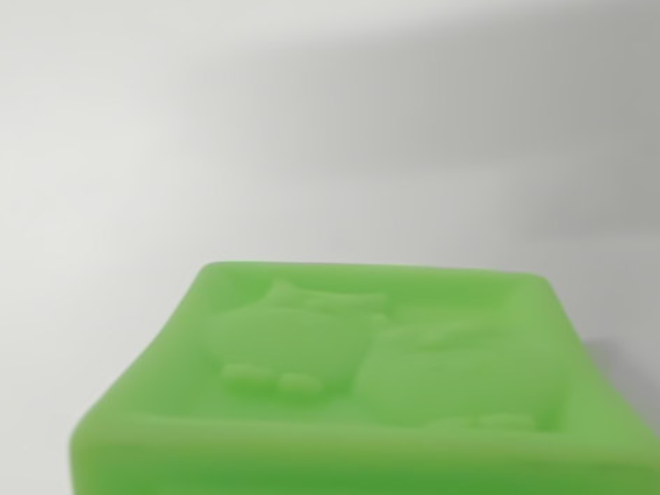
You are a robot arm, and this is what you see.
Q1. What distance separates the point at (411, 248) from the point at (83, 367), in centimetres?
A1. 12.6 cm

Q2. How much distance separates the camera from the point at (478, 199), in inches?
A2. 9.2 in

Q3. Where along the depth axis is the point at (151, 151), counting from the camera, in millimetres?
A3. 240 mm

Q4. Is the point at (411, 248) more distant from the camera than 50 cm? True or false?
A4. false

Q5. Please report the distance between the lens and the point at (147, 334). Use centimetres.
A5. 25.6 cm

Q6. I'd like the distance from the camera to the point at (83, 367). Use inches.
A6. 10.3 in

